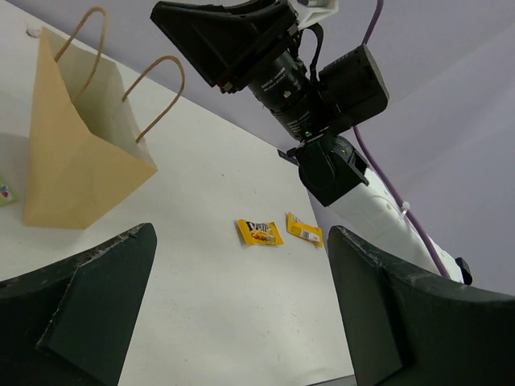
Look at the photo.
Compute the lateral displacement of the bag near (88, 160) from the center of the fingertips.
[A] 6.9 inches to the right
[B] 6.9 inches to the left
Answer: [B] 6.9 inches to the left
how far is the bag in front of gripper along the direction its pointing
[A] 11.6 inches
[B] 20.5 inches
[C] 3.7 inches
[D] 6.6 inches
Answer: [D] 6.6 inches
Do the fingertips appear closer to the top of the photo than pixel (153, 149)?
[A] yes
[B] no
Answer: [B] no
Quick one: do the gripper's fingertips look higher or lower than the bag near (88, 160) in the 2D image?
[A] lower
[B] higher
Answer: [A] lower
